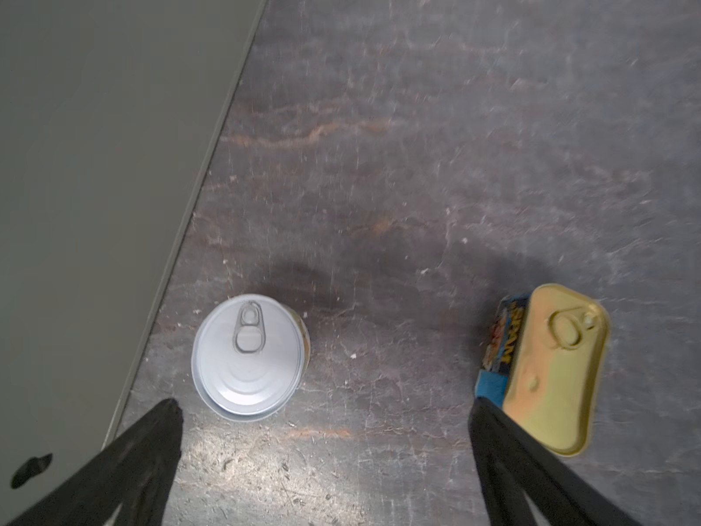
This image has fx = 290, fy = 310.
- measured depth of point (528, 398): 21.3 centimeters
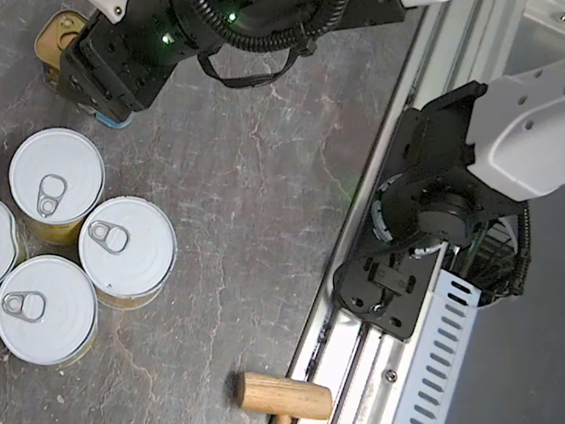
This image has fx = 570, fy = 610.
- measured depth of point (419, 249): 54.0 centimeters
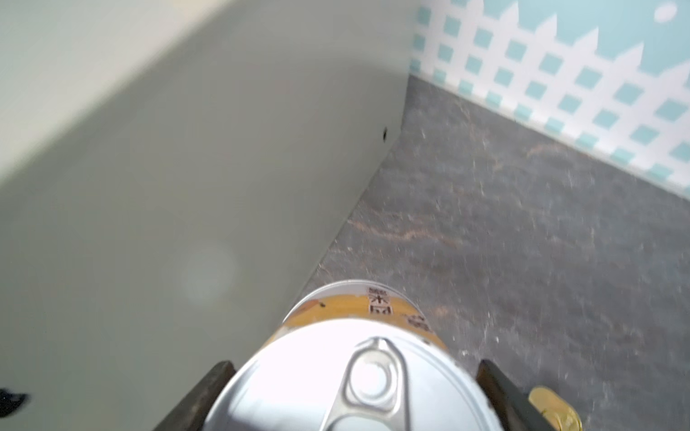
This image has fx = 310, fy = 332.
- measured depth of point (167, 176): 15.6 centimeters
